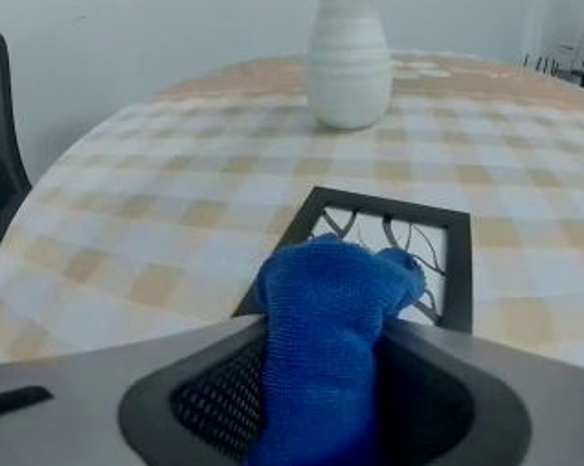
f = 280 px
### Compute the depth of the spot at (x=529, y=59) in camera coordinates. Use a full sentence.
Measured from the camera, the spot at (x=529, y=59) is 129.7 centimetres away.

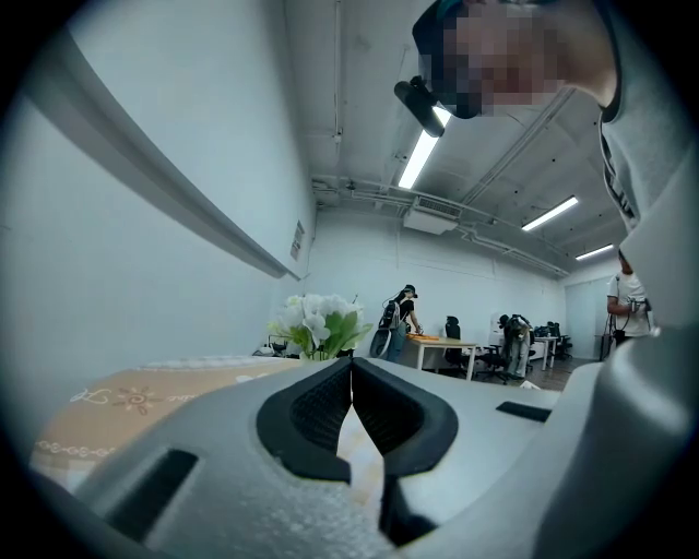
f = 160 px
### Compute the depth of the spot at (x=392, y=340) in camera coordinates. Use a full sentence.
Measured from the camera, the spot at (x=392, y=340) is 227.0 centimetres away.

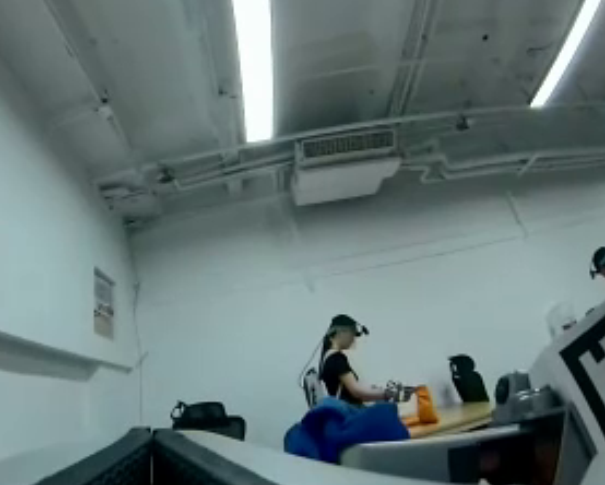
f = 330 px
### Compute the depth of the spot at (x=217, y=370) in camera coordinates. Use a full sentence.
Measured from the camera, the spot at (x=217, y=370) is 281.5 centimetres away.

